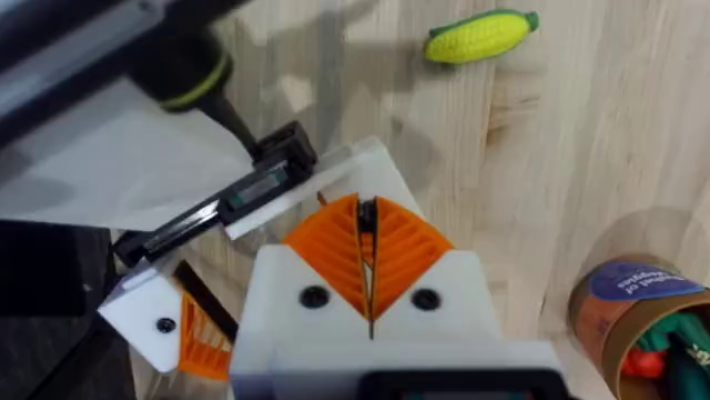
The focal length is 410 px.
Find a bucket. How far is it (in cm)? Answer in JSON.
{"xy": [627, 317], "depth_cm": 36.0}
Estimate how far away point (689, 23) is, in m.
0.36
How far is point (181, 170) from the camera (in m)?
0.15
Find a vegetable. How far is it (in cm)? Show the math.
Location: (483, 37)
Endpoints: (424, 52), (539, 21)
Span in pixels = √((539 - 424)² + (52 - 21)²) = 119 px
Actual span ≈ 9.5 cm
Distance = focal length × actual span / span in pixels = 410 × 9.5 / 119 = 32.7 cm
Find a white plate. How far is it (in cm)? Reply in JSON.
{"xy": [366, 167], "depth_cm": 19.4}
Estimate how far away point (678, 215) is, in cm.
42.1
